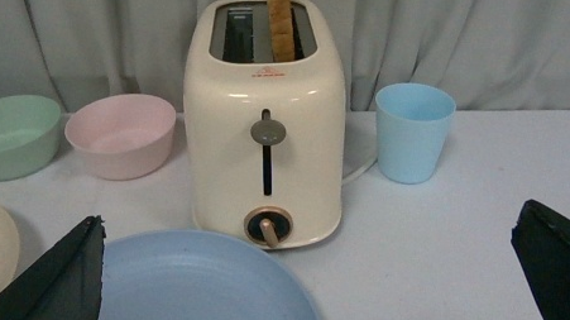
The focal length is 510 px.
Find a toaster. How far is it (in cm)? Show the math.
Location: (266, 119)
Endpoints: (186, 122), (344, 122)
Apparent size = 344 - 186 = 158 px
Real size ≈ 12.2 cm
Depth = focal length × real size / apparent size = 510 × 12.2 / 158 = 39.4 cm
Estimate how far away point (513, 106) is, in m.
0.625
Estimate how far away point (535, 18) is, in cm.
55.2
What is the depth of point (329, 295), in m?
0.401
